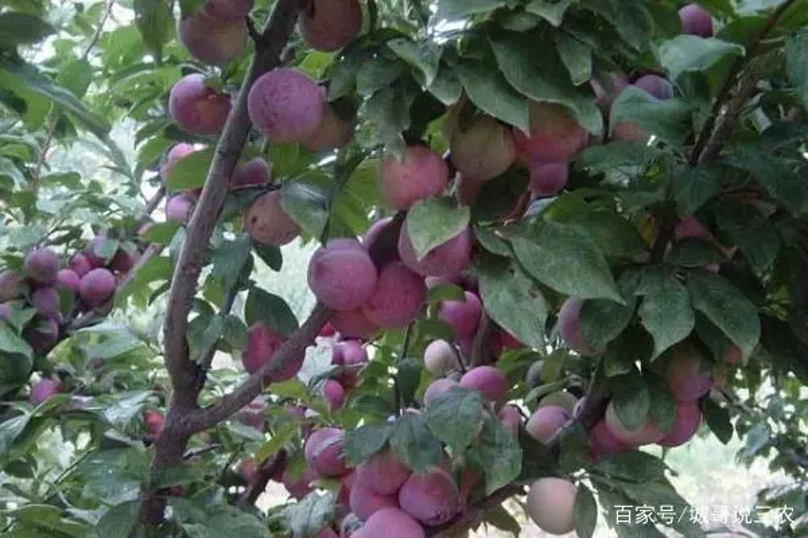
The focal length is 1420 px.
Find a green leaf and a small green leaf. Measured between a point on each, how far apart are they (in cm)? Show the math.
Green leaf: pixel (544, 77), depth ≈ 87.7 cm
Small green leaf: pixel (512, 300), depth ≈ 88.6 cm
Difference in the image plane ≈ 14.0 cm
Depth difference = 88.6 − 87.7 = 0.9 cm
Distance = √(difference in the image plane² + depth difference²) = √(14.0² + 0.9²) = 14.0 cm
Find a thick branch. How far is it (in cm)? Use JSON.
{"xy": [261, 374], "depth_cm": 100.1}
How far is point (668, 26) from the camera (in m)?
0.974
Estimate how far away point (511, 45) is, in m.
0.878
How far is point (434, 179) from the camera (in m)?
0.908
